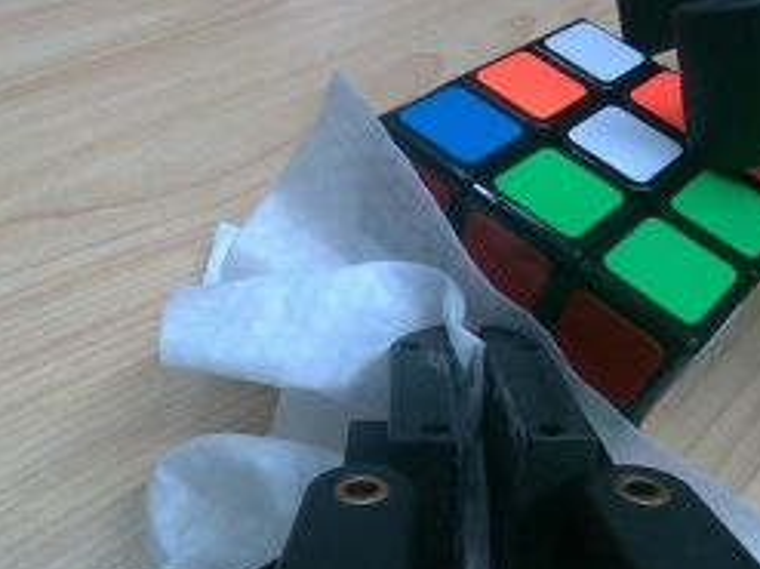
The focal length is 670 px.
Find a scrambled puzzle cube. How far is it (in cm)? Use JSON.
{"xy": [629, 241], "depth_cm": 9.3}
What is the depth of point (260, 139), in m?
0.18
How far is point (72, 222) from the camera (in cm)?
15.2
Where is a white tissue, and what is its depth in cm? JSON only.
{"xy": [401, 278], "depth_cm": 9.3}
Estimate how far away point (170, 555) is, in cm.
9.5
